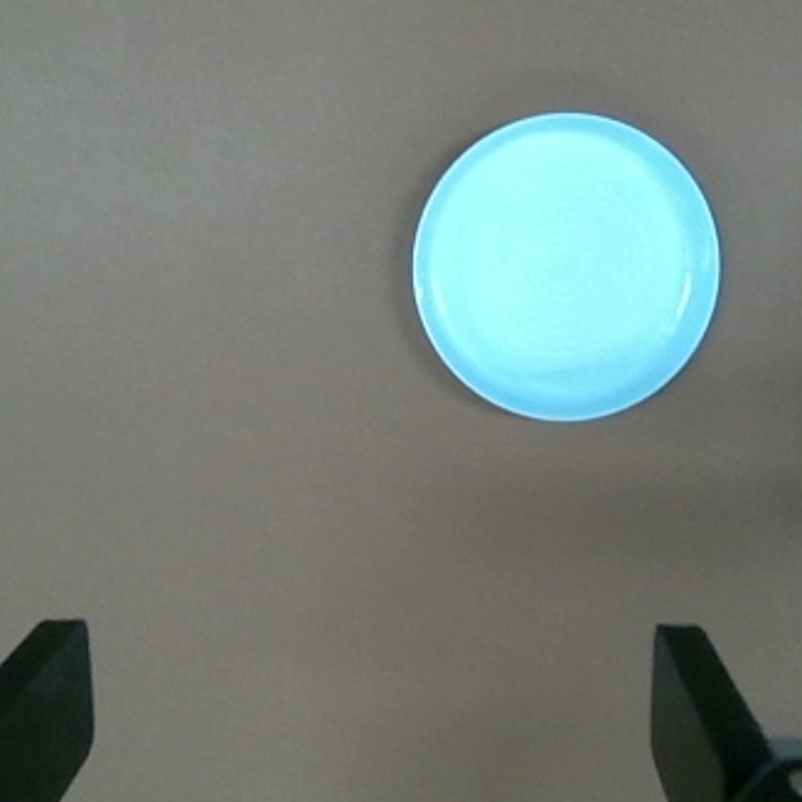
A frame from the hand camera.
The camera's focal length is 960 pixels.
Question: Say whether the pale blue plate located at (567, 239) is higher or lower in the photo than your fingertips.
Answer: higher

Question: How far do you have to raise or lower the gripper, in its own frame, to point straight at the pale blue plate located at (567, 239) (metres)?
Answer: 0.073 m up

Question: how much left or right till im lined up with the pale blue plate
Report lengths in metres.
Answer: 0.093 m right

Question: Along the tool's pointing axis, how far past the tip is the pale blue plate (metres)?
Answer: 0.434 m

